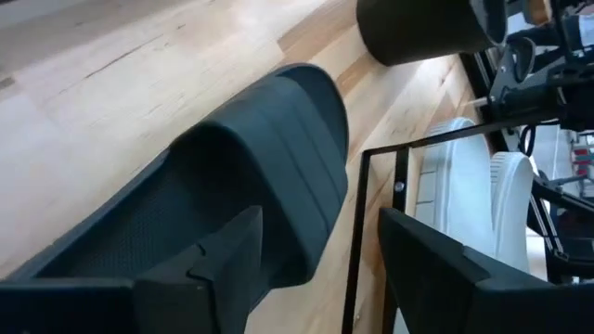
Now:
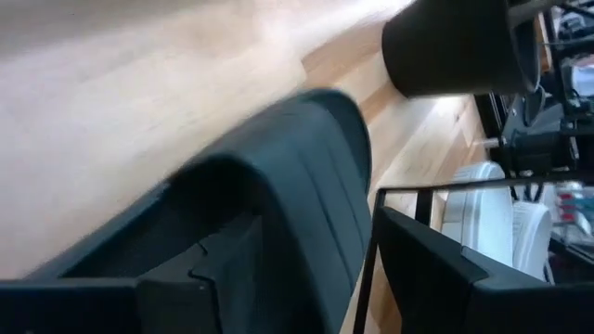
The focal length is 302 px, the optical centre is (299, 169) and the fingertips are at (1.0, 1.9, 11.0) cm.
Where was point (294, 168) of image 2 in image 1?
[271, 137]
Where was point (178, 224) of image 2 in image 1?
[181, 185]
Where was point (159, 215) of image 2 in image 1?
[162, 179]
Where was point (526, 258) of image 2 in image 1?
[505, 201]
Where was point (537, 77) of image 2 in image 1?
[506, 32]
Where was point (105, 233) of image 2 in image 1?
[114, 201]
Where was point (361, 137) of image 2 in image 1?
[336, 105]
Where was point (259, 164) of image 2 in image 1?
[241, 134]
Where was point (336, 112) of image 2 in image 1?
[307, 84]
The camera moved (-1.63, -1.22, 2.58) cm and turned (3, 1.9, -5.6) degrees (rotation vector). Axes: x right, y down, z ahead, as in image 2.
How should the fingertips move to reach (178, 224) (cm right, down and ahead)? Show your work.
Match in image 1: (181, 185)
Lens distortion: small
With the camera's turn undone = (181, 185) rotated by (-3, -1.9, 5.6) degrees = (167, 189)
Parallax in y = 189 − 224 = -35 px
Pixels from centre = 189 − 169 = 20 px
Depth = (focal length × move down − pixels from centre × move ahead) ÷ parallax = (302 × (-1.22) − 20 × 2.58) ÷ (-35) = (-368.44 − 51.6) ÷ (-35) = -420.04 ÷ (-35) = 12.0 cm
Right of the camera = (x − centre x) × depth ÷ focal length = (178 − 299) × 12.0 ÷ 302 = -4.8 cm
Down from the camera = (y − centre y) × depth ÷ focal length = (224 − 169) × 12.0 ÷ 302 = 2.2 cm
From the fingertips = (right, down, depth) − fingertips = (-4.8, 2.2, 12.0) − (1.0, 1.9, 11.0) = (-5.8, 0.3, 1.0) cm
Between the fingers? no
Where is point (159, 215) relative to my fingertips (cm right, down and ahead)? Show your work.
Match in image 1: (162, 179)
Lens distortion: small
With the camera's turn undone = (162, 179) rotated by (-3, -1.9, 5.6) degrees = (148, 181)
Parallax in y = 181 − 215 = -34 px
Pixels from centre = 181 − 169 = 12 px
Depth = (focal length × move down − pixels from centre × move ahead) ÷ parallax = (302 × (-1.22) − 12 × 2.58) ÷ (-34) = (-368.44 − 30.96) ÷ (-34) = -399.4 ÷ (-34) = 11.7 cm
Right of the camera = (x − centre x) × depth ÷ focal length = (159 − 299) × 11.7 ÷ 302 = -5.4 cm
Down from the camera = (y − centre y) × depth ÷ focal length = (215 − 169) × 11.7 ÷ 302 = 1.8 cm
From the fingertips = (right, down, depth) − fingertips = (-5.4, 1.8, 11.7) − (1.0, 1.9, 11.0) = (-6.4, -0.1, 0.7) cm
Between the fingers? no
